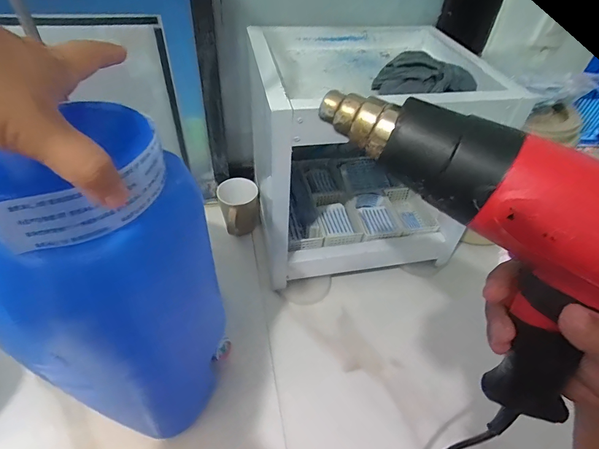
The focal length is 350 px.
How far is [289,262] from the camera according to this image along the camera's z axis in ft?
1.976

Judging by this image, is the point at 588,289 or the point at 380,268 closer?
the point at 588,289

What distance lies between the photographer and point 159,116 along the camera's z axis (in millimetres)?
651

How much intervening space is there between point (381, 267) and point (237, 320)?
28.2 cm

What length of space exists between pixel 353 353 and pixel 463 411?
0.187 m

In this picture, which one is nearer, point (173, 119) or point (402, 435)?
point (402, 435)

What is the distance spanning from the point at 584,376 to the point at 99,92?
2.403 ft

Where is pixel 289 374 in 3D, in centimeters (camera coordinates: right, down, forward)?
(-1.5, 24.0, 56.3)

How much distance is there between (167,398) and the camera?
424 mm

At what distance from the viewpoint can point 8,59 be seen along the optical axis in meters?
0.164

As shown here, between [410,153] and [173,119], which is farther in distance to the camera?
[173,119]

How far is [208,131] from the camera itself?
0.691m

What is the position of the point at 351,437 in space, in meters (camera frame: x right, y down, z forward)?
(0.076, 0.313, 0.516)

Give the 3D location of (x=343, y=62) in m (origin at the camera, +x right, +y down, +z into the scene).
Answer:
(0.075, -0.276, 0.600)

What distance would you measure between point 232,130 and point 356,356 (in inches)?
20.32

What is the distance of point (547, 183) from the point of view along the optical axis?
0.595 feet

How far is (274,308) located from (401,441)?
0.928 feet

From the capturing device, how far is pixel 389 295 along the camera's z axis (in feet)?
2.144

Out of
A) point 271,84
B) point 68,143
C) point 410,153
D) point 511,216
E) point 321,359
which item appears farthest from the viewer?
point 321,359

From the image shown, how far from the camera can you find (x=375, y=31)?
65.6cm

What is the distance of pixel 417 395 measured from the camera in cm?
56.5

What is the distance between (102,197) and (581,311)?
0.289 m

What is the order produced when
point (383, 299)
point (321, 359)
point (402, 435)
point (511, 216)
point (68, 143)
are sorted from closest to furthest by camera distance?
point (68, 143)
point (511, 216)
point (402, 435)
point (321, 359)
point (383, 299)
